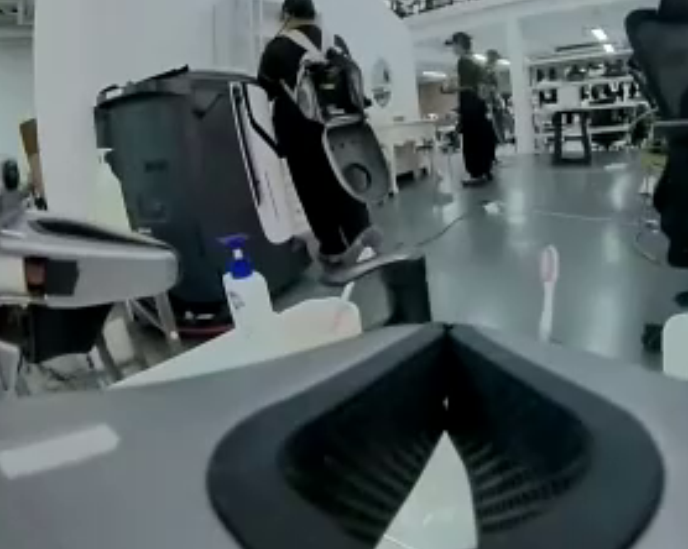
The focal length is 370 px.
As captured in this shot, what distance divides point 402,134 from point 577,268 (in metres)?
2.73

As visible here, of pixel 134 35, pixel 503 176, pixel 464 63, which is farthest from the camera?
pixel 503 176

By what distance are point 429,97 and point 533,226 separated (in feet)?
12.27

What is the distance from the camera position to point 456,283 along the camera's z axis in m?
1.75

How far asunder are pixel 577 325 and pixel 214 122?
1573mm

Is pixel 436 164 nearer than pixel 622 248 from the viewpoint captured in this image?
No

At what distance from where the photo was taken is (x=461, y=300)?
1.59 metres

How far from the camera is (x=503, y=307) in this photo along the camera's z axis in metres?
1.45

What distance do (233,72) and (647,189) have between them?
302.2 centimetres

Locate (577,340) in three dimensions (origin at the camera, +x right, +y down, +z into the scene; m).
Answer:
(0.745, 0.262, 1.122)

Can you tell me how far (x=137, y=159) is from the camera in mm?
1441

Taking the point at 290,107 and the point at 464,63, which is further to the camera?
the point at 464,63

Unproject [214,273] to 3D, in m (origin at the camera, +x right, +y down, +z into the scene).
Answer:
(-0.510, 0.008, 1.547)

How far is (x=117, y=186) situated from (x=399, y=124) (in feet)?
10.50

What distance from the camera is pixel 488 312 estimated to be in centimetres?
145.0

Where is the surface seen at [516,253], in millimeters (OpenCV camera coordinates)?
(909, -77, 1890)

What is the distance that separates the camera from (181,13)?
85.40 inches

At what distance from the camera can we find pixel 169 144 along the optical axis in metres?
1.38

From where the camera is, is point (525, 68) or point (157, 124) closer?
point (157, 124)

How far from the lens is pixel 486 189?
3.42 metres

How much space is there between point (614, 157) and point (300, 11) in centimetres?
419.5

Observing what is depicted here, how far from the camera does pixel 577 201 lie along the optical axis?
2458 millimetres

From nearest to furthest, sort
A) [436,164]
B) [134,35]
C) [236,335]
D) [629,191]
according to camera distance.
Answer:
[236,335] < [134,35] < [629,191] < [436,164]
